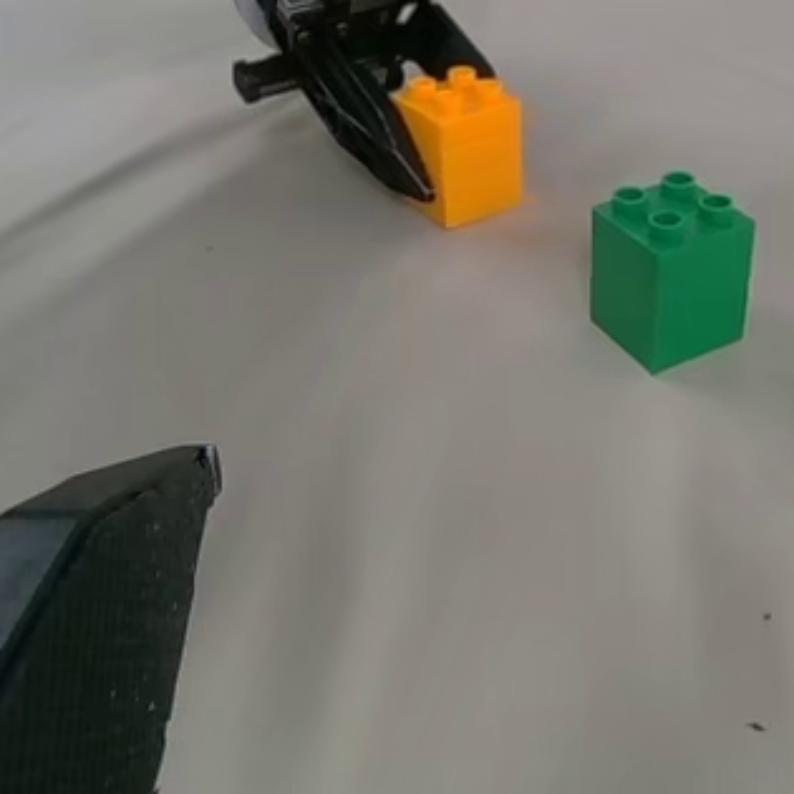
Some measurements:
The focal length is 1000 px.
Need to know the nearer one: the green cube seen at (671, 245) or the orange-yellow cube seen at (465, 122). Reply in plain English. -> The green cube is closest.
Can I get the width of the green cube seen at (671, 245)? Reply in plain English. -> Roughly 4.3 centimetres.
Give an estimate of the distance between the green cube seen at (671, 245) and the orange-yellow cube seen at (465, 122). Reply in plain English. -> Just about 9.8 centimetres.
